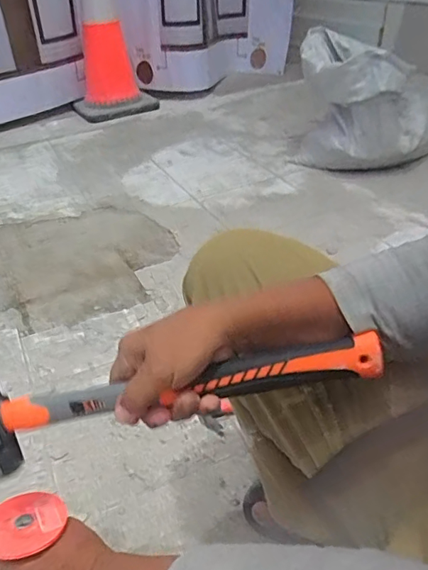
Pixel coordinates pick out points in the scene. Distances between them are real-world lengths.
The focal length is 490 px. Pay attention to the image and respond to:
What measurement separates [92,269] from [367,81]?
92.0 cm

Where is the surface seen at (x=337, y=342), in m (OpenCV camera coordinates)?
(0.098, 0.046, 0.392)

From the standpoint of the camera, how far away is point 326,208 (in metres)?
1.472

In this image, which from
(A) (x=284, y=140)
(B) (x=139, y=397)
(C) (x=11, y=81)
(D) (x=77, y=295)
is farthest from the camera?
(C) (x=11, y=81)

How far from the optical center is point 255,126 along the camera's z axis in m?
2.162

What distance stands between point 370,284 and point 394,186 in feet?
4.180

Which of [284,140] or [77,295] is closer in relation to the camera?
[77,295]

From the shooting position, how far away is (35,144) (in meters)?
2.069

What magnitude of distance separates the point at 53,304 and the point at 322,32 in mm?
1189

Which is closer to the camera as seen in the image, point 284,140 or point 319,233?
point 319,233

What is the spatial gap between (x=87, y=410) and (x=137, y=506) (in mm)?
351

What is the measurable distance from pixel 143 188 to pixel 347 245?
70.1cm

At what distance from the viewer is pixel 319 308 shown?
15.55 inches

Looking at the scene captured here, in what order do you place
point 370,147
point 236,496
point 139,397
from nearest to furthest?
point 139,397 < point 236,496 < point 370,147

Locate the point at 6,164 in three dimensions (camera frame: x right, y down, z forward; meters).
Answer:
(-0.791, -0.454, 1.837)

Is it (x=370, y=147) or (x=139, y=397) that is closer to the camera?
(x=139, y=397)

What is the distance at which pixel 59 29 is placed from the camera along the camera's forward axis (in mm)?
2355

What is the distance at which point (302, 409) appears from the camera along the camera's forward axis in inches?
17.80

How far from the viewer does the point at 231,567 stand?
31.2cm

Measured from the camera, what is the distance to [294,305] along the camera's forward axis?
1.302 ft

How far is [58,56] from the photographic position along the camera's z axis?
2.378 metres

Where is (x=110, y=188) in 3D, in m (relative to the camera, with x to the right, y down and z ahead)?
(-0.345, -0.316, 1.623)

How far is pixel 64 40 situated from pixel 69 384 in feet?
6.870
